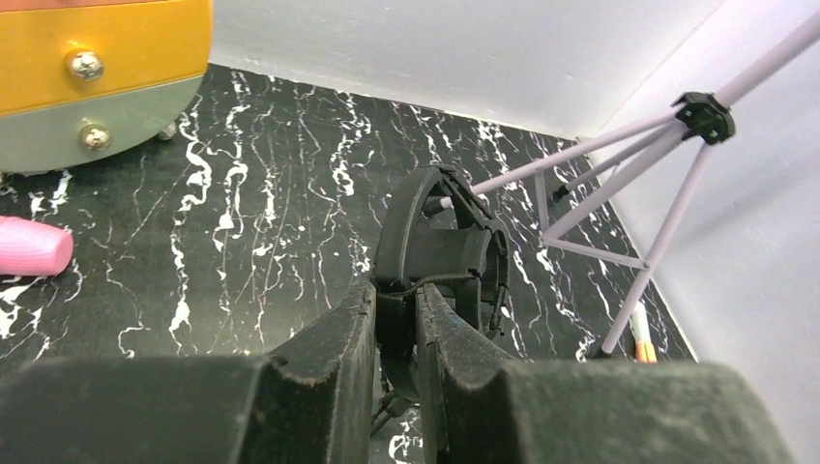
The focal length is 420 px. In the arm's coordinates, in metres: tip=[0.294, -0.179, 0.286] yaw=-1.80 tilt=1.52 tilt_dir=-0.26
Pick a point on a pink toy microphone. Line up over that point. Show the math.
Pink toy microphone: at (35, 244)
Where the gripper would land: (395, 285)
Error right in the picture: about -0.199 m
Error up in the picture: about 0.108 m
Picture right, in the arm's axes = (cos(yaw), sin(yaw)) = (cos(-1.80), sin(-1.80)) = (-0.227, -0.974)
Picture up, in the arm's axes = (-sin(yaw), cos(yaw)) = (0.974, -0.227)
Move = error right * picture right + error up * picture up = -0.199 * (-0.227, -0.974) + 0.108 * (0.974, -0.227) = (0.150, 0.169) m
Target = tip + move = (0.294, -0.179) + (0.150, 0.169) = (0.444, -0.010) m
Length of the move = sqrt(0.150^2 + 0.169^2) = 0.226 m
Lined up before the move (within 0.02 m)? 0.226 >= 0.02, so no
